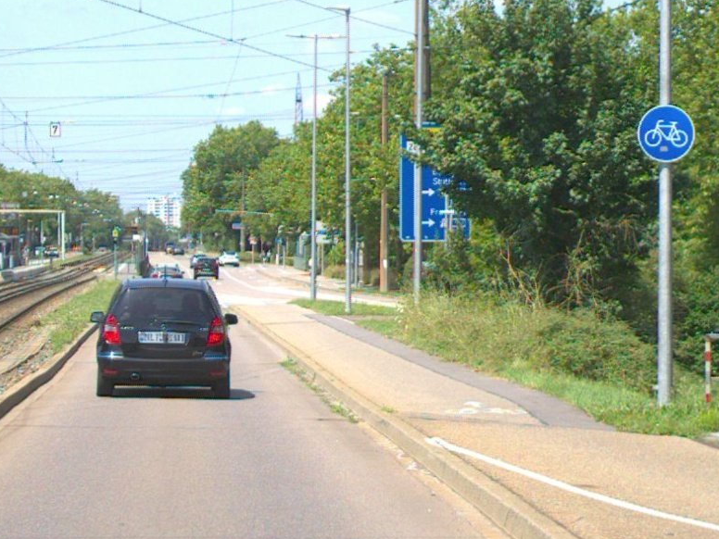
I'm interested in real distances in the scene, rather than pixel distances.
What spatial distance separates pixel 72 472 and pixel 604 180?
1057 inches

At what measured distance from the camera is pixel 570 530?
58.1 feet

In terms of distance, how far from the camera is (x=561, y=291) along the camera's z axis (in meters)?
50.4

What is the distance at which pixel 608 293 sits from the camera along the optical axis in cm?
5080

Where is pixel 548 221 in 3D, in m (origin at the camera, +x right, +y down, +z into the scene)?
(3.02, -0.75, 50.52)

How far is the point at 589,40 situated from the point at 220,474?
89.7 feet

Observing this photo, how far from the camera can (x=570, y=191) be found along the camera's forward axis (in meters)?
49.6

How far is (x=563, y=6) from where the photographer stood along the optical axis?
50.6m

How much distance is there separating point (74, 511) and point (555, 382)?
63.1 feet

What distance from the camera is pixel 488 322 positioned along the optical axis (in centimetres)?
5129

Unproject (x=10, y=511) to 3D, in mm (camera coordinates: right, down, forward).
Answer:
(-2252, 1556, 20448)

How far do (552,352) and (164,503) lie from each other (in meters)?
22.4

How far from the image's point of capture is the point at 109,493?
22.4 meters

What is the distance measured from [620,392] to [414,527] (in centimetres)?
1637

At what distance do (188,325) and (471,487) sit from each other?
58.3 feet

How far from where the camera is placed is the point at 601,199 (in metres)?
50.3

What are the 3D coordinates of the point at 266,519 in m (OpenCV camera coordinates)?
(-0.59, 1.57, 20.03)

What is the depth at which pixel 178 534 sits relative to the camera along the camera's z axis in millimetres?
18981
